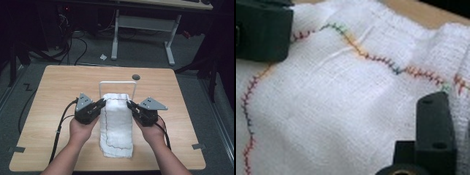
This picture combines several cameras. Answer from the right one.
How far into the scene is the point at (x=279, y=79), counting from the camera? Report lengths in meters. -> about 0.151m
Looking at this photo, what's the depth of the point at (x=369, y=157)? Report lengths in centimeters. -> about 11.1cm
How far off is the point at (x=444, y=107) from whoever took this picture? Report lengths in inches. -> about 3.5in
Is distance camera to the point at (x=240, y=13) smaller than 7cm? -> nope
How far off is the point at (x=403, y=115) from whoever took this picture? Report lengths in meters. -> about 0.110m
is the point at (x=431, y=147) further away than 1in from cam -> yep
